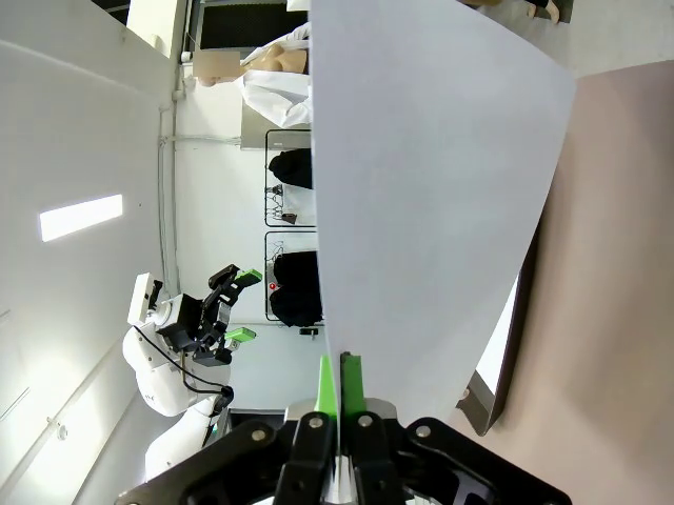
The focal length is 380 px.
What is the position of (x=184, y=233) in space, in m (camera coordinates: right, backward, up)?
(-1.830, -4.266, 0.362)

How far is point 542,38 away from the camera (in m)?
1.473

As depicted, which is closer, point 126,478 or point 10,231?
point 10,231

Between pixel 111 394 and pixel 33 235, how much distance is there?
1.501 meters

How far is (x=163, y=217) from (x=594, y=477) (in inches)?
173.43

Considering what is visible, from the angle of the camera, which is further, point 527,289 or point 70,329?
point 70,329

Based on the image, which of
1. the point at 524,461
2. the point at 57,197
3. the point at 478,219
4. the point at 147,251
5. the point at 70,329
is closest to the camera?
the point at 478,219

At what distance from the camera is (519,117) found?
14.4 cm

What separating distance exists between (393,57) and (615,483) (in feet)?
1.186

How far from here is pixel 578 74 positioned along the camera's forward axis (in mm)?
1269

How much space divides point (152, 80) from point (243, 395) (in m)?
3.988

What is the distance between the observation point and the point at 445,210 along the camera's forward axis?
0.144m

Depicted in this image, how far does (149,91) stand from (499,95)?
12.842 feet

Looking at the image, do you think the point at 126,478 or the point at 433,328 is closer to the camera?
the point at 433,328

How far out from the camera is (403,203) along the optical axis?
134 millimetres

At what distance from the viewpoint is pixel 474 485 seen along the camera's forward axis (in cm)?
7.7

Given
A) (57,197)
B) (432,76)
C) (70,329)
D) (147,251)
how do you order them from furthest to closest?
1. (147,251)
2. (70,329)
3. (57,197)
4. (432,76)

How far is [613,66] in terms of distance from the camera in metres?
1.043

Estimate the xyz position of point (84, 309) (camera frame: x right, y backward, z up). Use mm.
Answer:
(-1833, -2305, -335)

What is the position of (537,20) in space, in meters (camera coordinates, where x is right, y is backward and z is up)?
(1.025, -1.480, 1.254)

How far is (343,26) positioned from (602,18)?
1.678 m

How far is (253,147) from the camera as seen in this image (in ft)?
13.360

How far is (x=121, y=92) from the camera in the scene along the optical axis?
2669mm
